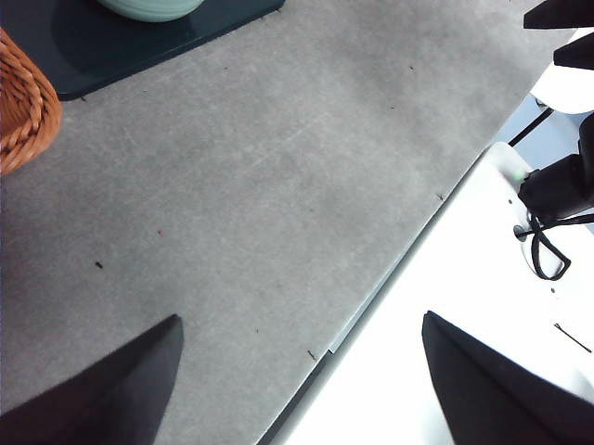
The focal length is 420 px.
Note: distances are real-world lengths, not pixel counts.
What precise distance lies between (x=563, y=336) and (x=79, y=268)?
1.501 feet

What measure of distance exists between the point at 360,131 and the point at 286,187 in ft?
0.367

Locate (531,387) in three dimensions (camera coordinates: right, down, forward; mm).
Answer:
(43, 31, 80)

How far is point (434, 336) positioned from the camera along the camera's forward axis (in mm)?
109

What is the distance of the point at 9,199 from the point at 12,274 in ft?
0.154

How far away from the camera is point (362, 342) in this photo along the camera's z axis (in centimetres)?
33.3

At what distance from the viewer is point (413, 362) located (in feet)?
1.140

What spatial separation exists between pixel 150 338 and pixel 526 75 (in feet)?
2.137

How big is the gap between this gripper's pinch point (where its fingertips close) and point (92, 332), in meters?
0.187

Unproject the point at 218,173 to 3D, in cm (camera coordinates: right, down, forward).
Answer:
(-6.7, -3.8, 32.8)

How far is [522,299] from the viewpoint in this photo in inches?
17.02

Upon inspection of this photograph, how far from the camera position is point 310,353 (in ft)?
1.020

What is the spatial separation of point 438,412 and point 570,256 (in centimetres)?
27.8

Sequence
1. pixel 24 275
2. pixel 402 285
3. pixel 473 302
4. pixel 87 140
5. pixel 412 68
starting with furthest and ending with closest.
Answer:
pixel 412 68
pixel 473 302
pixel 402 285
pixel 87 140
pixel 24 275

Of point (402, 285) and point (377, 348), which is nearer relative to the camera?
point (377, 348)

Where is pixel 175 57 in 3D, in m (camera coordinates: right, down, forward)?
(-0.105, -0.137, 0.348)

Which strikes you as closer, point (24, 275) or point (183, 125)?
point (24, 275)

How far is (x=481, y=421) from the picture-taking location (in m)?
0.089

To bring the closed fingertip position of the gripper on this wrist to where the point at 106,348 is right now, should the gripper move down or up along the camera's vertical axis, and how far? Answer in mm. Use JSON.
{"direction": "down", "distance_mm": 46}

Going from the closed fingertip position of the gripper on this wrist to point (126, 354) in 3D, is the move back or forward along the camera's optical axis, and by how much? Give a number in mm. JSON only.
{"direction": "back", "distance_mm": 27}

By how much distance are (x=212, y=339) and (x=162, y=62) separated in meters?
0.221

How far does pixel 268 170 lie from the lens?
350 millimetres

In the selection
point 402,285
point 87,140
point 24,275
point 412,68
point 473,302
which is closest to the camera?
point 24,275

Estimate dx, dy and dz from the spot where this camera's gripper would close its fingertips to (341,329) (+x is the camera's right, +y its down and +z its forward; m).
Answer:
(0.028, 0.054, 0.206)

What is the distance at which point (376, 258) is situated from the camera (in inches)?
14.51

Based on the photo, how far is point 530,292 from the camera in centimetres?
44.2

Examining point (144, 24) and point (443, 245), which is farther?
point (443, 245)
